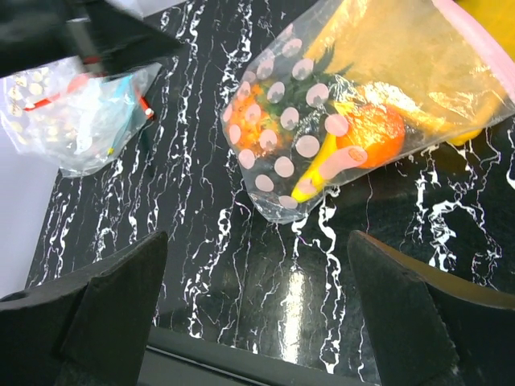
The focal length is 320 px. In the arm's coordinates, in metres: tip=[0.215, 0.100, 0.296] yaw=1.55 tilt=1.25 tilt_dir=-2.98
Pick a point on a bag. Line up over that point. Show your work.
Bag: pixel (368, 82)
Where the gripper would land: (369, 278)
Offset right in the image ≈ 0.044 m
Offset up in the image ≈ 0.188 m
Image right, in the arm's axes = (cos(yaw), sin(yaw)) = (cos(1.55), sin(1.55)) = (0.021, 1.000)
Image up, in the arm's axes = (-sin(yaw), cos(yaw)) = (-1.000, 0.021)
Move = offset right · image right + offset up · image up = 0.044 · (0.021, 1.000) + 0.188 · (-1.000, 0.021) = (-0.187, 0.048) m
Target = tip + move = (0.215, 0.100) + (-0.187, 0.048) = (0.028, 0.148) m
Length of the move = √((-0.187)² + 0.048²) = 0.193 m
Lined up to begin with (within 0.02 m)? 0.193 ≥ 0.02, so no
